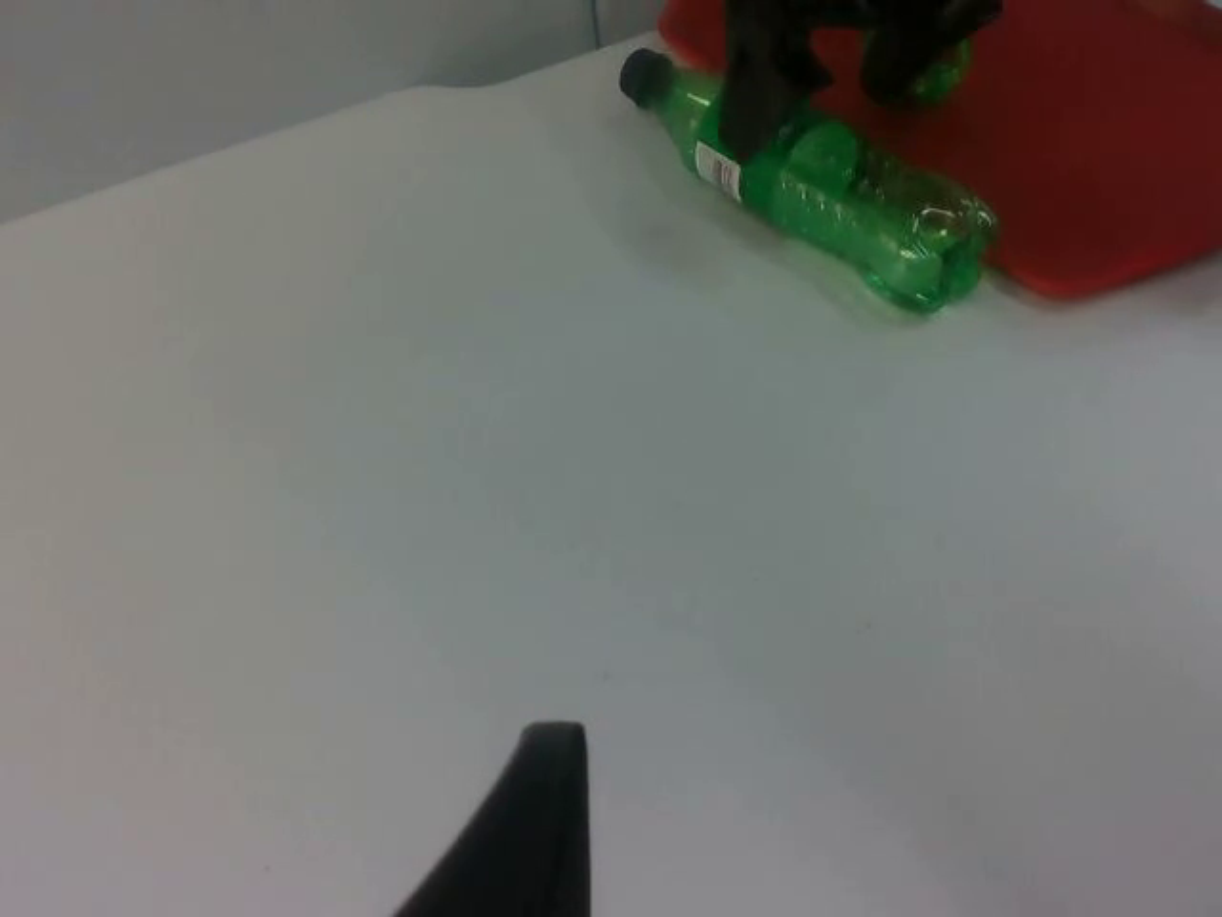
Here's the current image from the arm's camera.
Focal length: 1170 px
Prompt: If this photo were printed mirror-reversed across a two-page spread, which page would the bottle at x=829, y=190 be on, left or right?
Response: left

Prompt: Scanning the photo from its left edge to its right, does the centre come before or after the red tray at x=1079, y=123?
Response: before

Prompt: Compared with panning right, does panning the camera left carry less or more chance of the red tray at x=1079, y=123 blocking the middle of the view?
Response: less

